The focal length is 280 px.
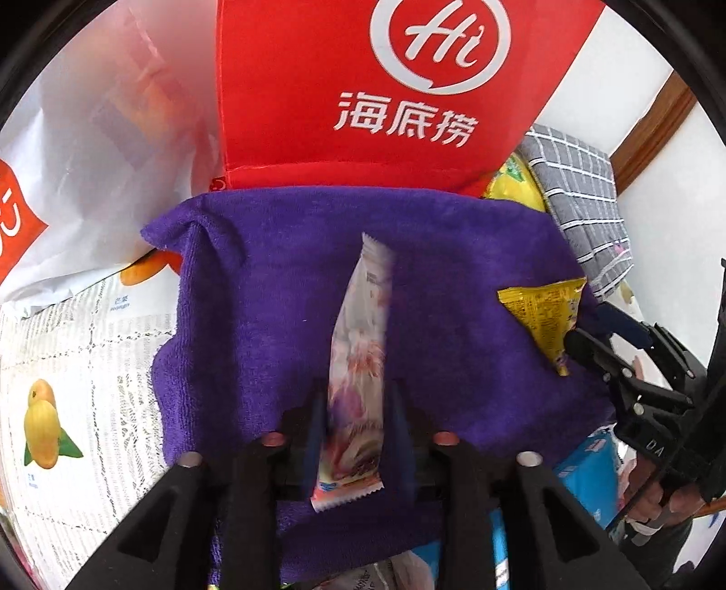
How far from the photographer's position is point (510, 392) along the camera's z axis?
17.4cm

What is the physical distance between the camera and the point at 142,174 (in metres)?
0.105

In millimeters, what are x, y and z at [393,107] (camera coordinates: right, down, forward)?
(20, -122, 130)

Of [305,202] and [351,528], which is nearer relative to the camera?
[351,528]

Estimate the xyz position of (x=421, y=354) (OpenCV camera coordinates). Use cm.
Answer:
(3.9, 2.4, 17.1)

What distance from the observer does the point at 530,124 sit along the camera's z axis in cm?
15.2

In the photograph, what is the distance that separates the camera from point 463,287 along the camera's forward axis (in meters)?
0.202

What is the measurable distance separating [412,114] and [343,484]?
206mm

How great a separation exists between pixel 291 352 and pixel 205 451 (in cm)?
7.3

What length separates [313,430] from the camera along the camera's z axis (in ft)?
0.267

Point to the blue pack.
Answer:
(586, 477)

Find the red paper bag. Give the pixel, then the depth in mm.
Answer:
(363,113), 131 mm

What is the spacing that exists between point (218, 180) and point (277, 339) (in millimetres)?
137

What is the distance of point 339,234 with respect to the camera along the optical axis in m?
0.188

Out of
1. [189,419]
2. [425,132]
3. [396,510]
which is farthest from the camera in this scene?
[425,132]

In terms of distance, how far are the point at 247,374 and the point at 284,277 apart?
2.54 inches

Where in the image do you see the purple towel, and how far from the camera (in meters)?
[272,317], 0.158 meters

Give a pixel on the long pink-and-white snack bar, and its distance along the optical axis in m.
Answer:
(361, 363), 0.104 m

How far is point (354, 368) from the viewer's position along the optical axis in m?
0.103

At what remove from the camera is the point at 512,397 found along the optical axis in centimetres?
17.2

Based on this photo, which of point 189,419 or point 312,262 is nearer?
point 189,419
